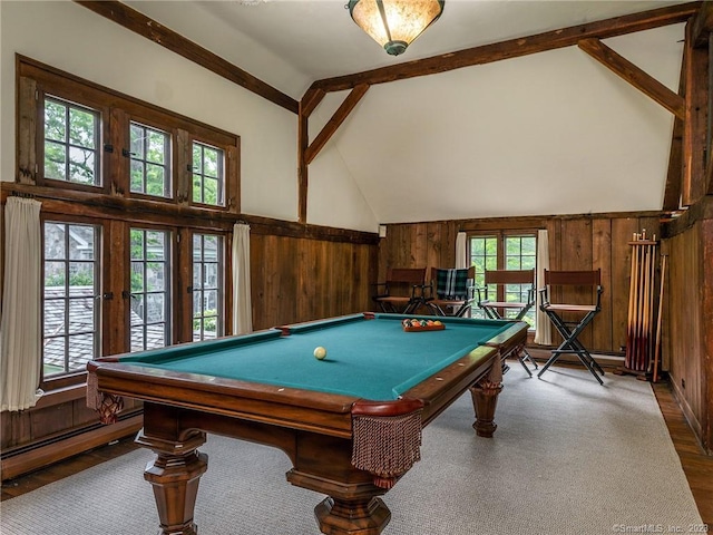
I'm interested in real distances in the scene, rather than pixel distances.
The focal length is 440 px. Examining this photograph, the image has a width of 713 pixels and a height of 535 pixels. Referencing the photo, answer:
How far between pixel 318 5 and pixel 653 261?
4.52m

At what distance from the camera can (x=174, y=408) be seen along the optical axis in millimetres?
1682

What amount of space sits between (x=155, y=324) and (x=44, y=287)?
892mm

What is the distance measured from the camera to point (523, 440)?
3021 mm

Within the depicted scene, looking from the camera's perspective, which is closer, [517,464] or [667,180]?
[517,464]

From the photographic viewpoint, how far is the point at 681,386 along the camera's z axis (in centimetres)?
382

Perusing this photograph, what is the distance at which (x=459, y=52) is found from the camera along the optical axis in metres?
4.33

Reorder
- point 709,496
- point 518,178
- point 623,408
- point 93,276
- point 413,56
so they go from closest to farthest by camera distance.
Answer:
point 709,496 < point 93,276 < point 623,408 < point 413,56 < point 518,178

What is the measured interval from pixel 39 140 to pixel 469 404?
147 inches

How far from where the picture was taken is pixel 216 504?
2.21 m

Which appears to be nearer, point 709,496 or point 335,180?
point 709,496

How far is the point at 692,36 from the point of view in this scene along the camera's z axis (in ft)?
11.6

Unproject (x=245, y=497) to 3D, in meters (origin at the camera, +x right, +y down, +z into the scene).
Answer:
(-0.57, 1.19, 2.27)

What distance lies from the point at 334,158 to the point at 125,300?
3476 mm

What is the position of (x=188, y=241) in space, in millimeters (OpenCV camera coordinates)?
(-1434, -224, 3758)

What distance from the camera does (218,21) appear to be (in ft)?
12.0

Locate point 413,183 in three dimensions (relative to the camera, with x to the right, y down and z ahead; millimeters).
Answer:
(793, -1163, 6074)

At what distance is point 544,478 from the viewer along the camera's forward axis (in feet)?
8.08

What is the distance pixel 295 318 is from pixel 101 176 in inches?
104

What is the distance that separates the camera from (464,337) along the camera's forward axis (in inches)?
106

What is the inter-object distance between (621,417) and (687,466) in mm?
850

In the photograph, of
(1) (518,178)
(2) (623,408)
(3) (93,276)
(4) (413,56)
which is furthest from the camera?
(1) (518,178)

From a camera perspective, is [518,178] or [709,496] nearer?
[709,496]
